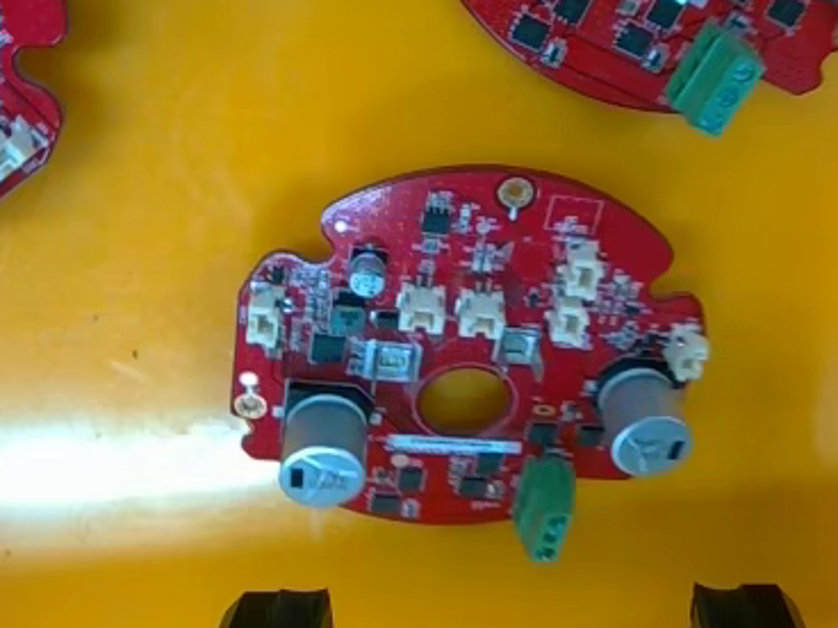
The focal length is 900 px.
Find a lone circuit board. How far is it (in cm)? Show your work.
Pixel: (461, 353)
Edges: (240, 293), (682, 401)
Size in the image = √((682 - 240)² + (401 - 293)²) = 455 px
Real size ≈ 8.8 cm
Distance from the camera = focal length · real size / size in the image = 900 · 8.8 / 455 = 17.4 cm
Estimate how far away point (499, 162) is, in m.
0.173
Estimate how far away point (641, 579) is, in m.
0.220
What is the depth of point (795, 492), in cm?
21.7
